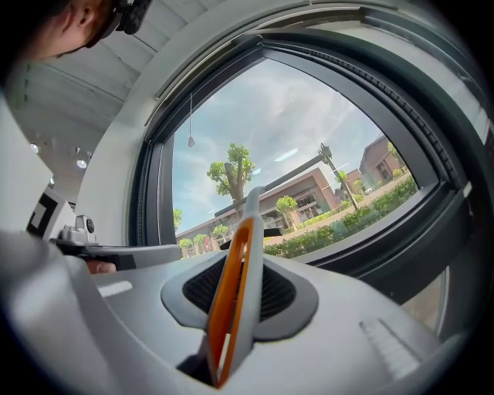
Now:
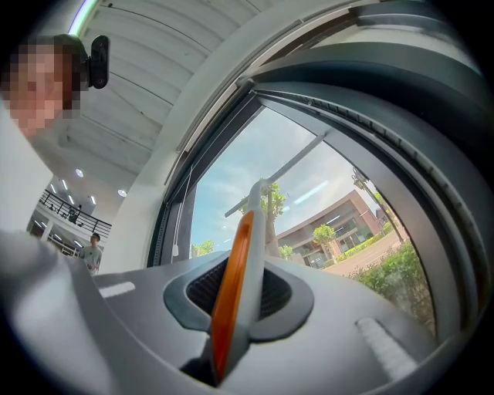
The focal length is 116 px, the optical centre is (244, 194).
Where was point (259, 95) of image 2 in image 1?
[267, 47]
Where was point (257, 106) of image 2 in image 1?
[257, 57]
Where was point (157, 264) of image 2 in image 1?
[143, 199]
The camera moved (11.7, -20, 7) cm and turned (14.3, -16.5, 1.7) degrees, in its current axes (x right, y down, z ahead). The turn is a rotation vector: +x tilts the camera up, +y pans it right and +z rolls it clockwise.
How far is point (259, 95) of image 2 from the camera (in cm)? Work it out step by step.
Match in image 1: (267, 47)
Lens distortion: too large to triangulate
Estimated depth ≈ 31.7 cm
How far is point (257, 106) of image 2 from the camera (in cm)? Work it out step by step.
Match in image 1: (257, 57)
Lens distortion: too large to triangulate
Estimated depth ≈ 39.3 cm
